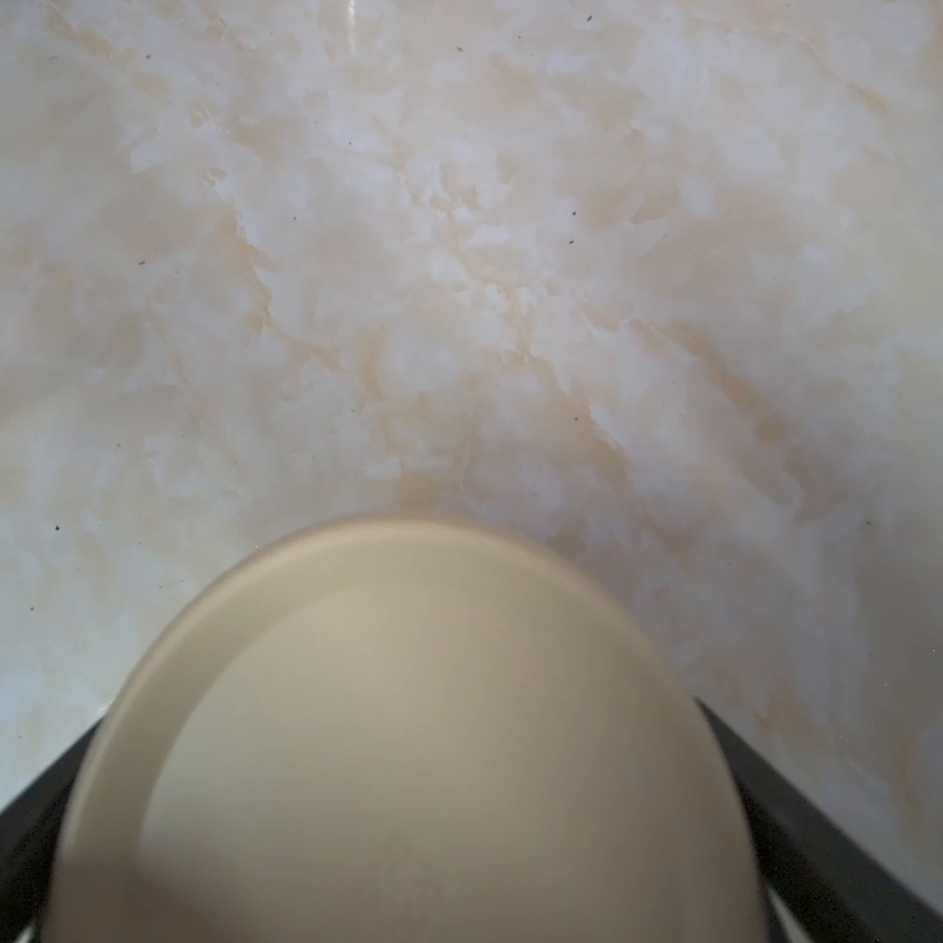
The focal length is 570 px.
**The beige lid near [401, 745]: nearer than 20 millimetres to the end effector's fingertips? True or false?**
false

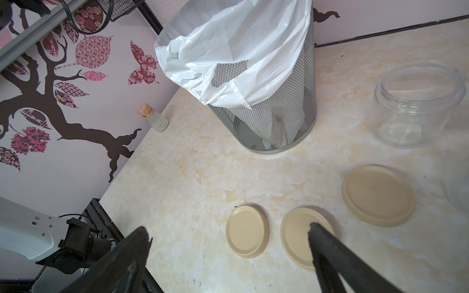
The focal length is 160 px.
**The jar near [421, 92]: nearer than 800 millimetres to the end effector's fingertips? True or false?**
true

